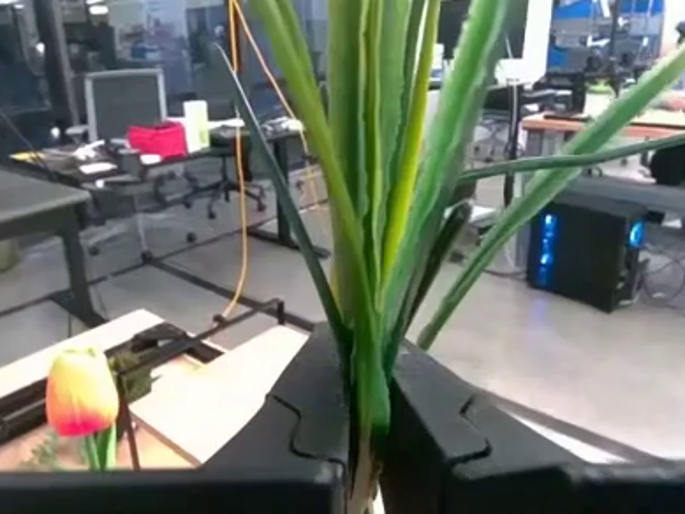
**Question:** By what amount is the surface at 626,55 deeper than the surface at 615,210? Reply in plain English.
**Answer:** Subtracting the depth of the surface at 615,210 from that of the surface at 626,55 gives 0.66 m.

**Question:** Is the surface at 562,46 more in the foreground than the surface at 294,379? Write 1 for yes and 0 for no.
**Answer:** 0

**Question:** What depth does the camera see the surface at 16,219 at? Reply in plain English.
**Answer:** Seen from the camera, the surface at 16,219 lies at a depth of 1.11 m.

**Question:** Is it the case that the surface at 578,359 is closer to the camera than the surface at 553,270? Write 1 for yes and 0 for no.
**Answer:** 1

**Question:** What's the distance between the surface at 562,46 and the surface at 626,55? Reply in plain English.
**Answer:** distance from the surface at 562,46 to the surface at 626,55 is roughly 0.43 m

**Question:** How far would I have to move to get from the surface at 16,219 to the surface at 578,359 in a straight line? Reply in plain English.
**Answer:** The Euclidean distance from the surface at 16,219 to the surface at 578,359 measures 2.16 m.

